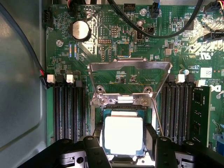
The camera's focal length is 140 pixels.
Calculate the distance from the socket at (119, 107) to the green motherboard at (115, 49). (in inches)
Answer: Straight line: 2.6 in.
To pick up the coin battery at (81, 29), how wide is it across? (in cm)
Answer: The coin battery at (81, 29): about 2.3 cm.
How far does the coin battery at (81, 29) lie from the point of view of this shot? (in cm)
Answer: About 15.1 cm from the camera.
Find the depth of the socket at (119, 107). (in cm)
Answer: Its depth is about 15.6 cm.
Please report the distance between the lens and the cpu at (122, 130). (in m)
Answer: Depth: 0.153 m.
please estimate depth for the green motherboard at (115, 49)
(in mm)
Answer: About 157 mm from the camera.
